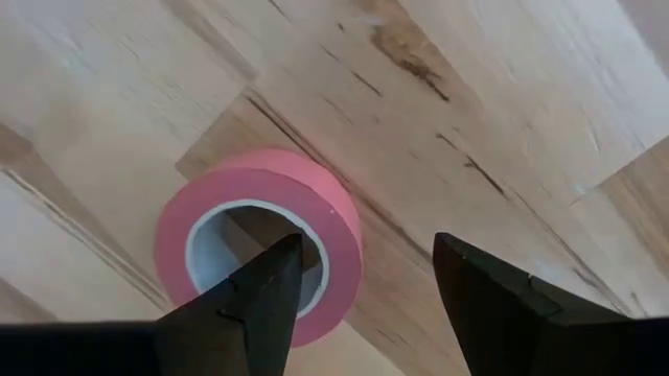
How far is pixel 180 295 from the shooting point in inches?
4.32

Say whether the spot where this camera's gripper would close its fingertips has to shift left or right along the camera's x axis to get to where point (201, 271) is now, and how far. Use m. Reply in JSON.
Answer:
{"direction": "left", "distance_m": 0.056}

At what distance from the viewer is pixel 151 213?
4.83 inches

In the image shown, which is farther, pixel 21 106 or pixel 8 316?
pixel 8 316

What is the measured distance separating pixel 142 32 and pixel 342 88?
0.065m

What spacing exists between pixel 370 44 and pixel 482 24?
3.2cm

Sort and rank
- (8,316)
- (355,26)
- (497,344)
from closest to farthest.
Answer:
(497,344) → (355,26) → (8,316)

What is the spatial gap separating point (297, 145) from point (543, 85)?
7.7cm

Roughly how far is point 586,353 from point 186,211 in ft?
0.324

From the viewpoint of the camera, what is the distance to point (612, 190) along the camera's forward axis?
10.8 cm

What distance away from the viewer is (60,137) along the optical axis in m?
0.117

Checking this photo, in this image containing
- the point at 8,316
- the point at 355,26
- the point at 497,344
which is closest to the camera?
the point at 497,344

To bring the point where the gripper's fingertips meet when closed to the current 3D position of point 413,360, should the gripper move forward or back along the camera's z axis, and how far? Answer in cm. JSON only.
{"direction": "forward", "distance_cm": 2.5}

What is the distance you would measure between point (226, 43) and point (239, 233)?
2.52 inches

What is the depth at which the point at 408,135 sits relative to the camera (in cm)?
10.8

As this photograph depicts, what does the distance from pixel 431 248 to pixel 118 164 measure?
0.114 meters

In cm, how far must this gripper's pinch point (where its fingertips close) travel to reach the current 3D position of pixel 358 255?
0.9

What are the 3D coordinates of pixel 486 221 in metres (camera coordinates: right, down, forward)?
(0.050, 0.012, 0.114)

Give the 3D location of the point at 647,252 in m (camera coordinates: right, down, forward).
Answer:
(0.104, 0.022, 0.113)

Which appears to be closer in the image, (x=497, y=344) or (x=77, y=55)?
(x=497, y=344)

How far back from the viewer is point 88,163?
119 millimetres

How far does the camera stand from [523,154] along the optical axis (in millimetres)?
106

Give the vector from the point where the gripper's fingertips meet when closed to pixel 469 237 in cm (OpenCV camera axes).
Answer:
(3.4, -0.1, 0.7)

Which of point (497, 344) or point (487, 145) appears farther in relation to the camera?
point (487, 145)

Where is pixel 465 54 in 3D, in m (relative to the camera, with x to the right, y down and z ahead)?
(0.037, -0.039, 0.099)

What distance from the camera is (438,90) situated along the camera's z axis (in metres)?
0.103

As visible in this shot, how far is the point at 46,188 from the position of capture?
123 millimetres
